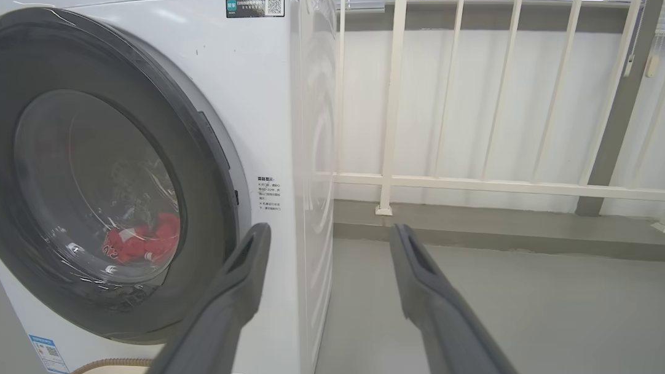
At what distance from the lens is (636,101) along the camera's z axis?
49.32 inches

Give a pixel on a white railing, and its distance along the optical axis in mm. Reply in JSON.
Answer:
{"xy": [480, 184], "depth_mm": 1299}

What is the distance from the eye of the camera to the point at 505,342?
2.442 ft

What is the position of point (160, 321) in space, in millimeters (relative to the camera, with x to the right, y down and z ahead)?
(-268, 209, 439)

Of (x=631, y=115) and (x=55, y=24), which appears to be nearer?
(x=55, y=24)

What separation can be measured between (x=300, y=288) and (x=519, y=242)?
108.7cm

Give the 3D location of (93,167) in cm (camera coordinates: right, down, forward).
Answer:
(-41.9, -3.4, 50.3)

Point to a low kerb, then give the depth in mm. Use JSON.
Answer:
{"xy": [511, 232], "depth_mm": 1220}

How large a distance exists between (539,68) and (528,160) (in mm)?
368

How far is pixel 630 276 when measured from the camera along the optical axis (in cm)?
105.0

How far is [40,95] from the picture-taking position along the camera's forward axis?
38.5cm

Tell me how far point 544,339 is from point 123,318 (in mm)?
975

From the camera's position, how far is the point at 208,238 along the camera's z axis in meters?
0.383

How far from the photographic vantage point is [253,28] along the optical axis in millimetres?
338

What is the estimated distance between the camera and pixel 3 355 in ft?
2.161

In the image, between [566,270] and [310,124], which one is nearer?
[310,124]

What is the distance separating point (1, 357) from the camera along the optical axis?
0.652m

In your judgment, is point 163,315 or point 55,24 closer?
point 55,24

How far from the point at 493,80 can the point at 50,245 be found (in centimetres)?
148.5
